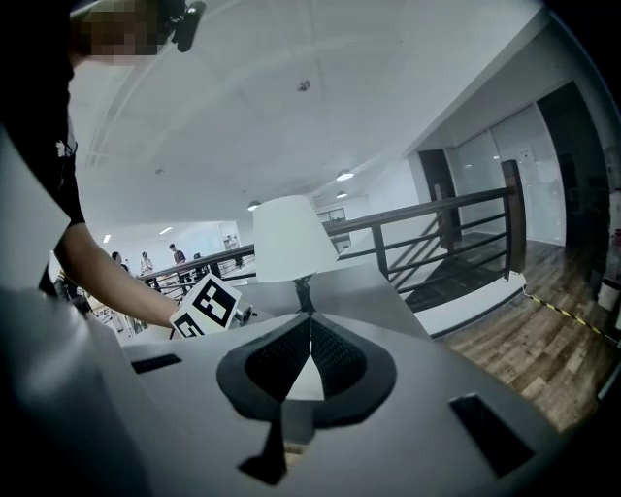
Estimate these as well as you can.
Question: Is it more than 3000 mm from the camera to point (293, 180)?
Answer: yes

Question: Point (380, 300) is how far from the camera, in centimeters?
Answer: It's 45.1 cm away.

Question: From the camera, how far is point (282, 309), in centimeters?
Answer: Depth: 58.6 cm.

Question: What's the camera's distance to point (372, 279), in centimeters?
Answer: About 63.0 cm.

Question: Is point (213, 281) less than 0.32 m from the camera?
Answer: yes

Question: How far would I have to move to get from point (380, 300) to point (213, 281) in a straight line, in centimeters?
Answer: Approximately 48.1 cm.

